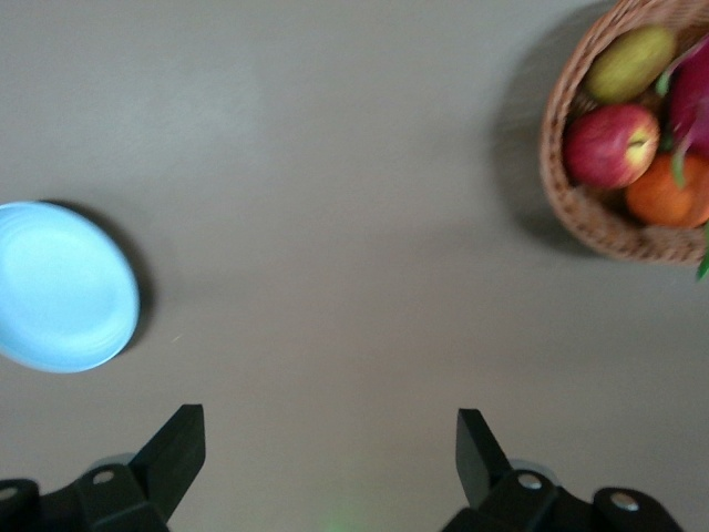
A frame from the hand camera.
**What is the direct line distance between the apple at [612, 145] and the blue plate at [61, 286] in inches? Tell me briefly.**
22.8 inches

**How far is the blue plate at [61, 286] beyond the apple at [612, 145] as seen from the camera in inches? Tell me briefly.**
By about 5.0 inches.

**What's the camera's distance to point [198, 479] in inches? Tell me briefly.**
22.8 inches or so.

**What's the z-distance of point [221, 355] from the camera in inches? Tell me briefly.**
Close to 20.4 inches.

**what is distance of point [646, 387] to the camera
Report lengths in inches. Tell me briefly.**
Roughly 20.5 inches from the viewpoint.

